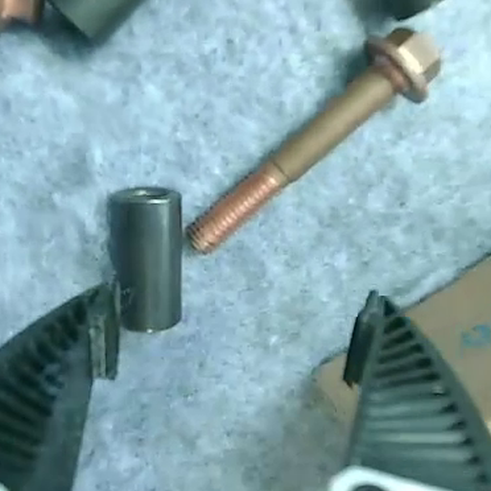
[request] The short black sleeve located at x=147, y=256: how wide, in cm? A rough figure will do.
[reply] The true width of the short black sleeve located at x=147, y=256 is 2 centimetres.
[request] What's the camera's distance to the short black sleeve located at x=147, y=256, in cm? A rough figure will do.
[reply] The range from the camera to the short black sleeve located at x=147, y=256 is 15 centimetres.
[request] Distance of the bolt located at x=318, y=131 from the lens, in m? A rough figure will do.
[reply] The distance from the camera to the bolt located at x=318, y=131 is 0.15 metres.
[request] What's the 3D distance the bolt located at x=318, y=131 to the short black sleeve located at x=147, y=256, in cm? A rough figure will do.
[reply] Between the bolt located at x=318, y=131 and the short black sleeve located at x=147, y=256, the distance is 5 centimetres.
